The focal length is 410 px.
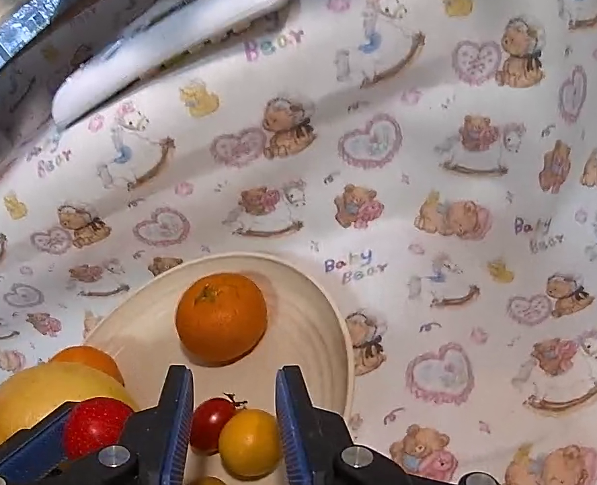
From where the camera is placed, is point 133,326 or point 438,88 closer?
point 438,88

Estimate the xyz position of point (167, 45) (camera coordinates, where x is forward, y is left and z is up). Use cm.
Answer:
(16.1, 5.4, 8.8)

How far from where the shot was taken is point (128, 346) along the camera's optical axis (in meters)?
0.25

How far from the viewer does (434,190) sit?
0.24 metres

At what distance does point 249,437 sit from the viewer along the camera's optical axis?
156 millimetres

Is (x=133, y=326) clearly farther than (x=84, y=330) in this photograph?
No

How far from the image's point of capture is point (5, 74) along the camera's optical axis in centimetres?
27.6

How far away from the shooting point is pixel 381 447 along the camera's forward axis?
0.16m

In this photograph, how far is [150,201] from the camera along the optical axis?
0.22 metres

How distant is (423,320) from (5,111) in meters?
0.36

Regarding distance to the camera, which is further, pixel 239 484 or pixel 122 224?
pixel 122 224

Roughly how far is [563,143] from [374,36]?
13.0 centimetres

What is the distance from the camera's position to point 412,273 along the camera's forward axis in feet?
0.73

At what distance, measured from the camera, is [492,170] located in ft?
0.72

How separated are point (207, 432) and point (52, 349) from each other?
21.2cm

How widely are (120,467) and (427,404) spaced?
0.446 ft

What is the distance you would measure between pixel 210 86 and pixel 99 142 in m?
0.07

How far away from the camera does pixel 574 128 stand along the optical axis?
20.0cm

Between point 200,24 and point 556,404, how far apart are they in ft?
0.74

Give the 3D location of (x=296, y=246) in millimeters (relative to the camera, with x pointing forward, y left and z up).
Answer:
(260, 1, -3)

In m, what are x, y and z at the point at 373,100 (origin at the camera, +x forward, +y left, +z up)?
(0.197, -0.039, 0.071)

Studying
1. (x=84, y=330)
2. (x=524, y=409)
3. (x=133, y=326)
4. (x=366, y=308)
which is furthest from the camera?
(x=84, y=330)

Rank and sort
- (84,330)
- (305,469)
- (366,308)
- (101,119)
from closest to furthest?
(305,469), (101,119), (366,308), (84,330)
